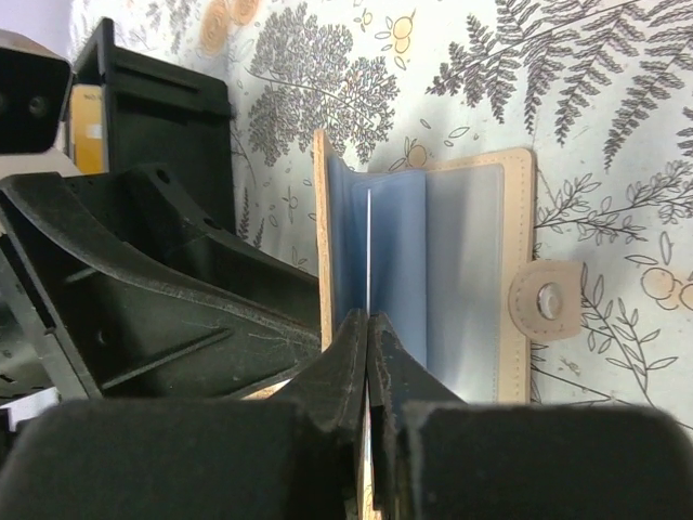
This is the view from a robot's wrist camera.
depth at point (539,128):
6 in
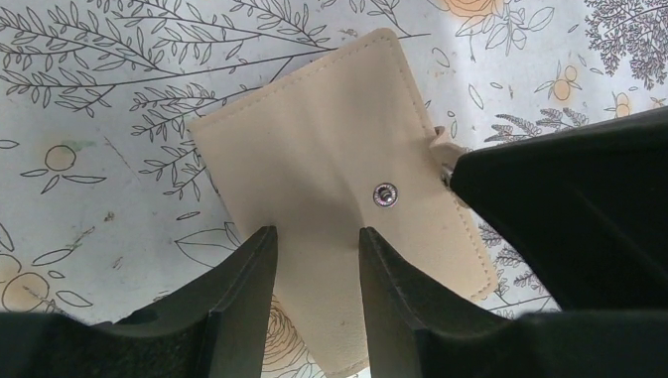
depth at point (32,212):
5 in
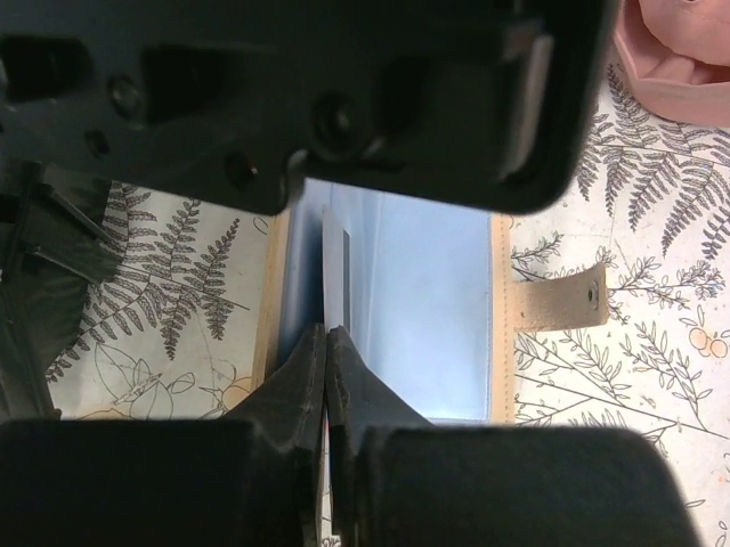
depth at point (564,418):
8 in
